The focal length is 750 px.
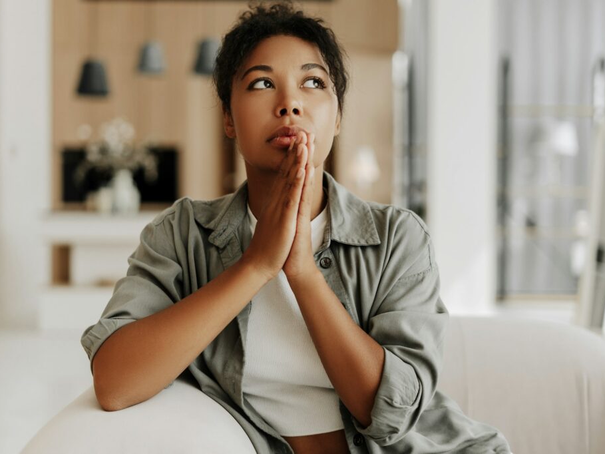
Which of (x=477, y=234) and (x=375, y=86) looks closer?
(x=477, y=234)

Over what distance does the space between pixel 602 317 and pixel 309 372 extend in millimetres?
2155

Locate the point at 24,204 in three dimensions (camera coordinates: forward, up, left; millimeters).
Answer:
(5491, 163, 2029)

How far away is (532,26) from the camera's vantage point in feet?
23.6

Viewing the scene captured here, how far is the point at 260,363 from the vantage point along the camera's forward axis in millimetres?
1134

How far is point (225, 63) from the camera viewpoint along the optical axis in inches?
47.0

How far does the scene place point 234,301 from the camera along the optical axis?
1.04 meters

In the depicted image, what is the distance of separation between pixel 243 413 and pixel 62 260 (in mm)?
4913

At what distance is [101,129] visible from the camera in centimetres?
748

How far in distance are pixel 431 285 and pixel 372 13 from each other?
21.4 ft

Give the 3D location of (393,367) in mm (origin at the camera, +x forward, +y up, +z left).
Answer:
(1041, -195, -127)

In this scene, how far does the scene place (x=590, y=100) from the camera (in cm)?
713

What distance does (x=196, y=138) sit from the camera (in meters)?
7.50

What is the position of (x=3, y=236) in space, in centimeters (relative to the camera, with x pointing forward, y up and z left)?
(545, -7, 216)

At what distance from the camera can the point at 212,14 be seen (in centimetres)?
746

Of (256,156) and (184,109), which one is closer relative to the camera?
(256,156)

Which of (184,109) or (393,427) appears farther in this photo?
(184,109)

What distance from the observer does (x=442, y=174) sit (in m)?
4.80

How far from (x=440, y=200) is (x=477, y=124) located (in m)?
0.54

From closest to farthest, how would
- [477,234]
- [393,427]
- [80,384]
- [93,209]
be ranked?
[393,427]
[80,384]
[477,234]
[93,209]

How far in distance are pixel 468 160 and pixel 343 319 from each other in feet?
12.8

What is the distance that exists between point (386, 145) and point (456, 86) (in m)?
2.54

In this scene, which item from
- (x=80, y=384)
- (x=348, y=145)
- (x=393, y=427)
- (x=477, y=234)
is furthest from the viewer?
(x=348, y=145)
